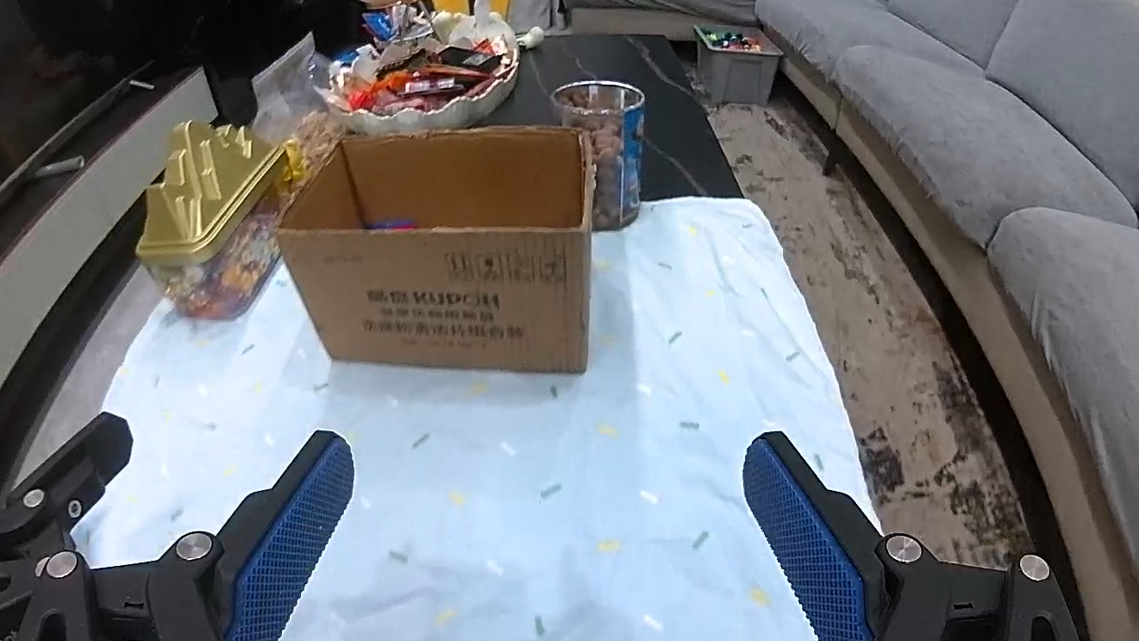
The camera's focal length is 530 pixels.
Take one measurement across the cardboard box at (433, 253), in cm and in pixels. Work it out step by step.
Physical size ≈ 20.6 cm
Edges: (431, 365), (437, 132)
Apparent size = sqrt((437 - 431)^2 + (365 - 132)^2) = 233 px
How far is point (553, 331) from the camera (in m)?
0.401
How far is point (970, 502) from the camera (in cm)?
64.7
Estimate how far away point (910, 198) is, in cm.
94.7
